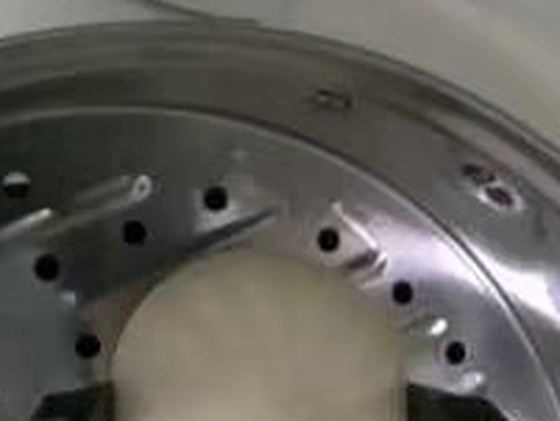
closer one (the point at (330, 160), the point at (129, 12)): The point at (330, 160).
3D distance between the point at (321, 199) and the point at (129, 12): 180mm.
measured distance the point at (288, 210) to the point at (330, 160): 18mm.
the point at (288, 210) observed depth: 251mm.
the point at (321, 199) depth: 252mm.
